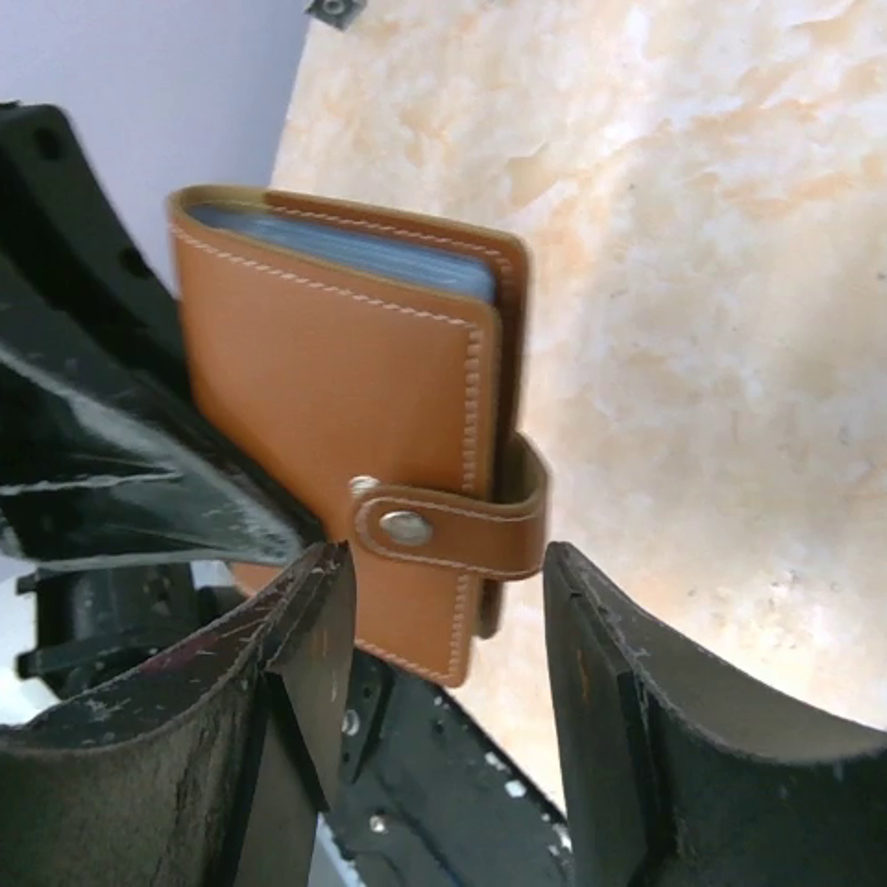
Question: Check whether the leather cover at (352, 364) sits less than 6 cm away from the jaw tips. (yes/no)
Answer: yes

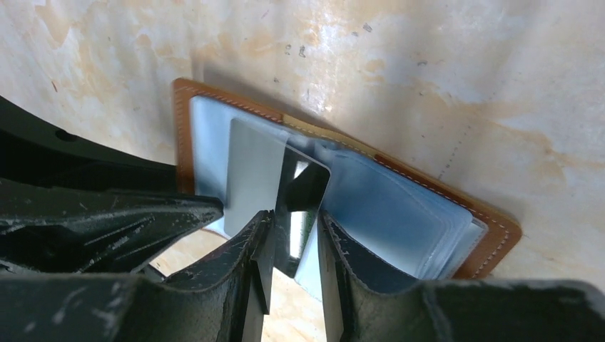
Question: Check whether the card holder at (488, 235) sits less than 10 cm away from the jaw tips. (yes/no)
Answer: yes

